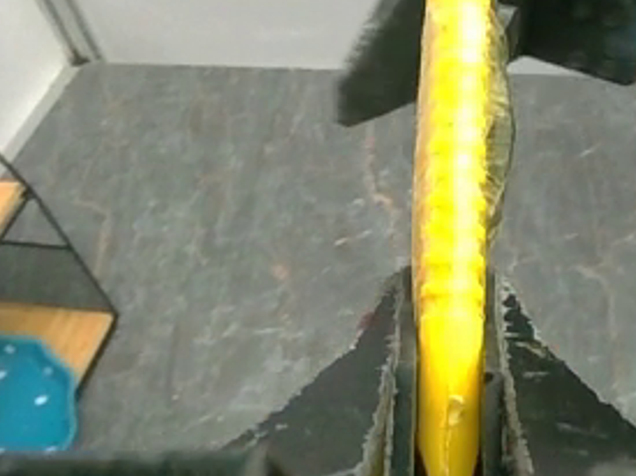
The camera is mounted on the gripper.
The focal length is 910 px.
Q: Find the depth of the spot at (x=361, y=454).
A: 3 inches
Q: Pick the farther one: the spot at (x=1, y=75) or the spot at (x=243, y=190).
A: The spot at (x=1, y=75)
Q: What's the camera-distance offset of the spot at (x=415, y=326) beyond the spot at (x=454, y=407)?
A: 1 inch
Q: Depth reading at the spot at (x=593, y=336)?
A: 27 inches
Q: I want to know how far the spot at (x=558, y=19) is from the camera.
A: 10 inches
